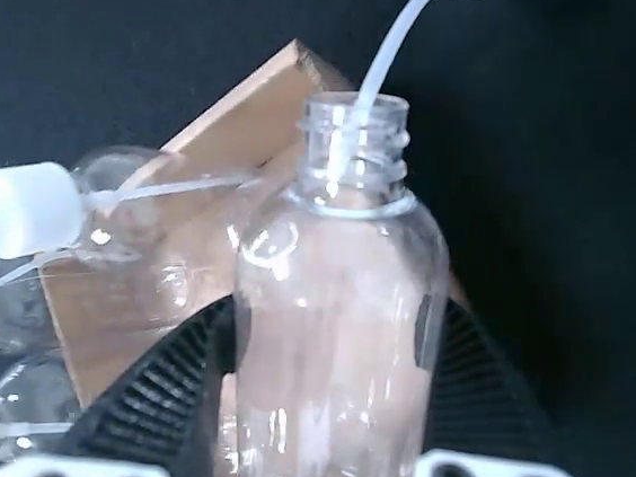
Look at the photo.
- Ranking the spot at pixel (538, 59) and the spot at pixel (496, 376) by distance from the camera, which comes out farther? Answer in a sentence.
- Measured from the camera, the farther of the spot at pixel (538, 59) and the spot at pixel (496, 376) is the spot at pixel (538, 59).
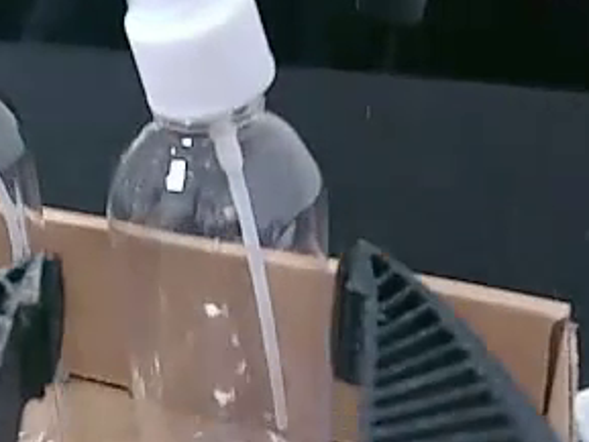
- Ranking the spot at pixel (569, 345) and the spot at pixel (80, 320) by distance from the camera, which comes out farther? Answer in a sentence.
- Measured from the camera, the farther of the spot at pixel (569, 345) and the spot at pixel (80, 320) is the spot at pixel (80, 320).
